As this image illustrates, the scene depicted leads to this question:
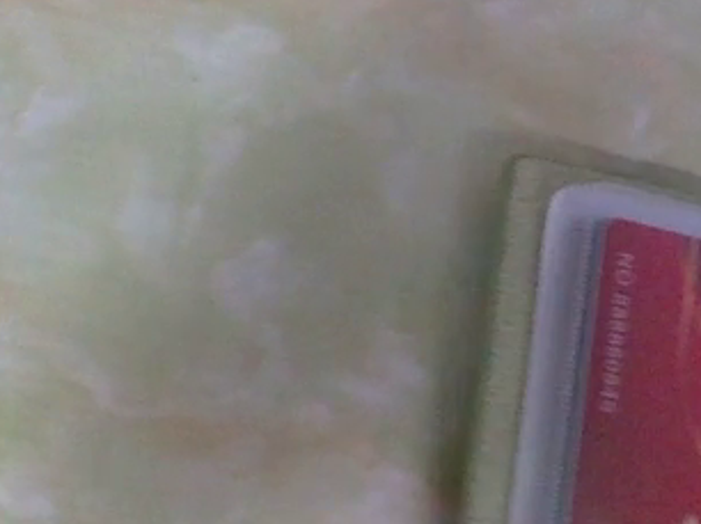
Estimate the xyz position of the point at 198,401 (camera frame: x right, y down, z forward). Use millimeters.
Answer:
(-26, 23, 153)

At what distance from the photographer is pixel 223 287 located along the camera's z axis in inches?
6.13

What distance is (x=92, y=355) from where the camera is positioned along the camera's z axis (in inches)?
5.88

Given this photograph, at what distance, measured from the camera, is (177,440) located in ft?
0.50

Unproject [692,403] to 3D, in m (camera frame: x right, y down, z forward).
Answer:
(0.060, 0.025, 0.159)

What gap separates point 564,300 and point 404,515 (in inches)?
1.86

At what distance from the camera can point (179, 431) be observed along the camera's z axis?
0.499 ft

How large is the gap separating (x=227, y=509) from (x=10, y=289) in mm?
51

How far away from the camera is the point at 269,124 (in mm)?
160

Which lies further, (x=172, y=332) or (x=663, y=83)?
(x=663, y=83)

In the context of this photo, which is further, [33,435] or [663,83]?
[663,83]

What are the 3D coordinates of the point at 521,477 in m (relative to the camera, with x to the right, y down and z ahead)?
(0.029, 0.037, 0.158)

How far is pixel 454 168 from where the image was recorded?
168mm

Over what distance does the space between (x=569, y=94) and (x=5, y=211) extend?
107mm

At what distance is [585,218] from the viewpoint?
16.5 centimetres

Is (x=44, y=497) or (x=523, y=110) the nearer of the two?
(x=44, y=497)

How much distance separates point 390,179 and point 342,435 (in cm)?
4.7

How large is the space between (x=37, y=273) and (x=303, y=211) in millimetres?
46

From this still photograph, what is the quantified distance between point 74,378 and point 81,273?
0.02 m

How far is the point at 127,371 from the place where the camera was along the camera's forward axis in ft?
0.49

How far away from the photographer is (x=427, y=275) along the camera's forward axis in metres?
0.17
